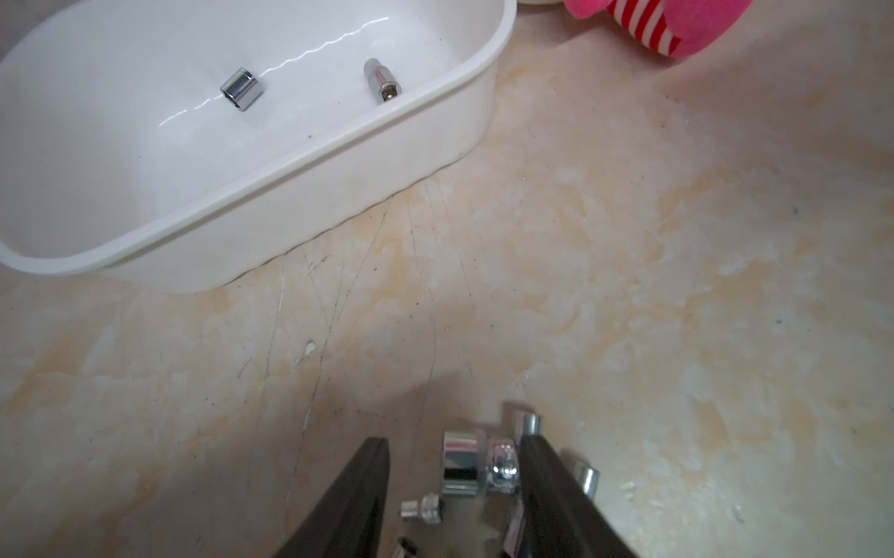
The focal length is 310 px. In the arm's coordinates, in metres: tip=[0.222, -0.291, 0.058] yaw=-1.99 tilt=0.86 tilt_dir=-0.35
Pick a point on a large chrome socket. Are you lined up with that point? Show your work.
Large chrome socket: pixel (463, 464)
Spot straight below the gripper: (457, 443)
Error right in the image ≈ 0.002 m
Error up in the image ≈ -0.007 m
Image right, in the arm's axes = (cos(yaw), sin(yaw)) = (cos(-1.99), sin(-1.99)) = (-0.407, -0.913)
Image up, in the arm's axes = (-sin(yaw), cos(yaw)) = (0.913, -0.407)
Move = error right × image right + error up × image up = 0.002 × (-0.407, -0.913) + (-0.007) × (0.913, -0.407) = (-0.007, 0.001) m
Target = tip + move = (0.222, -0.291) + (-0.007, 0.001) = (0.215, -0.290) m
Distance to move = √((-0.007)² + 0.001²) = 0.007 m
Lined up (within 0.02 m)? 0.007 < 0.02, so yes
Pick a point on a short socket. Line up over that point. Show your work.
Short socket: pixel (242, 89)
Spot straight below the gripper: (457, 443)
Error right in the image ≈ -0.145 m
Error up in the image ≈ 0.201 m
Image right, in the arm's axes = (cos(yaw), sin(yaw)) = (cos(-1.99), sin(-1.99)) = (-0.407, -0.913)
Image up, in the arm's axes = (-sin(yaw), cos(yaw)) = (0.913, -0.407)
Move = error right × image right + error up × image up = -0.145 × (-0.407, -0.913) + 0.201 × (0.913, -0.407) = (0.243, 0.051) m
Target = tip + move = (0.222, -0.291) + (0.243, 0.051) = (0.465, -0.240) m
Distance to move = √(0.243² + 0.051²) = 0.248 m
Lined up already (within 0.02 m)? 0.248 ≥ 0.02, so no
